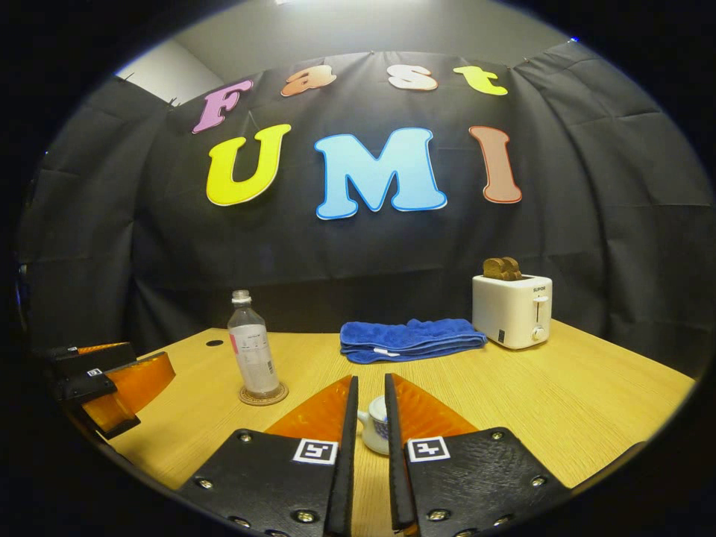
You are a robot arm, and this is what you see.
Q: Quick sanity check: the blue towel at x=412, y=338 more than 100 cm out from the camera? Answer yes or no.
A: no
Q: Quick sanity check: the spot at x=215, y=160 more than 30 cm out from the camera? Answer yes or no.
A: yes
Q: Quick sanity check: the spot at x=178, y=342 more than 100 cm out from the camera? Answer yes or no.
A: no
